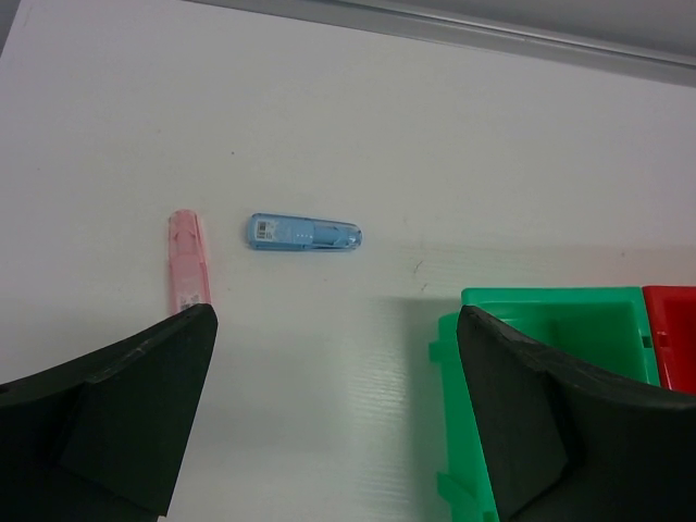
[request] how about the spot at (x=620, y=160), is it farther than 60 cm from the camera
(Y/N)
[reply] N
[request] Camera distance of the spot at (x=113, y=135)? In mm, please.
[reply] about 330 mm
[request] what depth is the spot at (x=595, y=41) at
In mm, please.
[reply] about 428 mm
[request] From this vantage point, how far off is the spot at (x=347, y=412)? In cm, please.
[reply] about 29.9 cm
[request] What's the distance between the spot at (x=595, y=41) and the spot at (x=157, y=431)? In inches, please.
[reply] about 20.3 in
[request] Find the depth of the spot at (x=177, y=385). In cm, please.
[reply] about 11.8 cm
